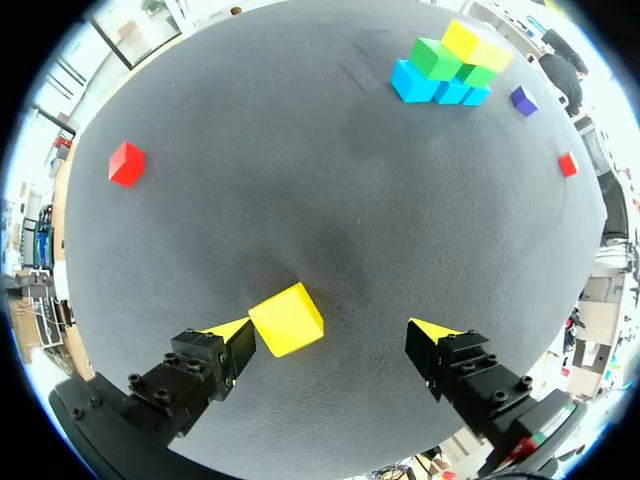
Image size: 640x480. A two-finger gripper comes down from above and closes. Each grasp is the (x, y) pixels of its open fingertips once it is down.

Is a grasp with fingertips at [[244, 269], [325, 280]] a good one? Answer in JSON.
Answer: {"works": false, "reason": "slips"}

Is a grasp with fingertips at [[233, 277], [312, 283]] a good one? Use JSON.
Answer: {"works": false, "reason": "slips"}

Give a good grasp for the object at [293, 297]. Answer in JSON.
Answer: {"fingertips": [[281, 266], [302, 355]]}

